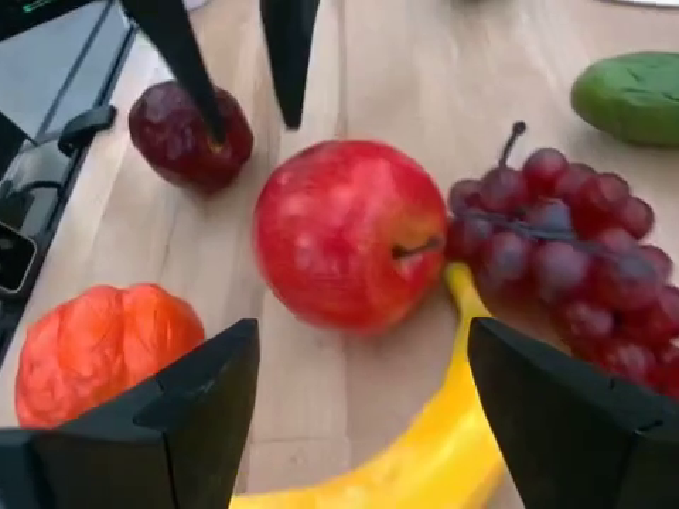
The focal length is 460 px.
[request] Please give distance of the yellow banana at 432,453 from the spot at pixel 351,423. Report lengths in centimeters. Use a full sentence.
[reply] The vector from the yellow banana at 432,453 to the spot at pixel 351,423 has a length of 5.1 cm.
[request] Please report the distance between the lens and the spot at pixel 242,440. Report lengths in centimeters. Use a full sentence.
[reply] The spot at pixel 242,440 appears at a camera distance of 9.1 cm.
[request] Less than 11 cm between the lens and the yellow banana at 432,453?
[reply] No
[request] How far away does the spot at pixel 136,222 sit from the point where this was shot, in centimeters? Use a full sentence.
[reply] Along the camera's viewing axis, the spot at pixel 136,222 is 30.8 cm out.
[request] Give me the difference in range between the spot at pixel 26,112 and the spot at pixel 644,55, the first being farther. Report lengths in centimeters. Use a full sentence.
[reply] The distance from the camera to the spot at pixel 26,112 exceeds that to the spot at pixel 644,55 by 216.0 cm.
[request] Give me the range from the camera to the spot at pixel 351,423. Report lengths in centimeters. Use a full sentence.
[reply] The spot at pixel 351,423 sits 19.2 cm from the camera.
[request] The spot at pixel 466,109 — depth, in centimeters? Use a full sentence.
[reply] From the lens, the spot at pixel 466,109 is about 26.6 cm away.
